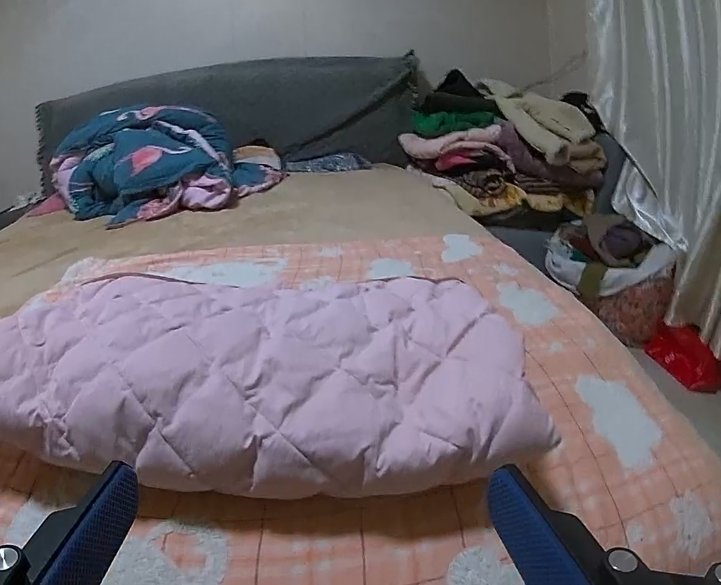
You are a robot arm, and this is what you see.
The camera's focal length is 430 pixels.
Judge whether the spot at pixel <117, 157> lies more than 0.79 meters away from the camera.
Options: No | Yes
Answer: Yes
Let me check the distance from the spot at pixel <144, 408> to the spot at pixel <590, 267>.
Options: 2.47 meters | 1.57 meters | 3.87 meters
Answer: 1.57 meters
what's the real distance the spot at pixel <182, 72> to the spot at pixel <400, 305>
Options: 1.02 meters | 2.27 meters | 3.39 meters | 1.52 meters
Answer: 2.27 meters
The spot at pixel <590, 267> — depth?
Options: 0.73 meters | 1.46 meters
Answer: 1.46 meters
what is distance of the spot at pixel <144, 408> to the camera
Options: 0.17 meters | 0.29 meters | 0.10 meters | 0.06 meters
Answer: 0.29 meters
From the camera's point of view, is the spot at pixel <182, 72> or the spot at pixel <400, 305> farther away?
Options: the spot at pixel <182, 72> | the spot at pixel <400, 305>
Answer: the spot at pixel <182, 72>
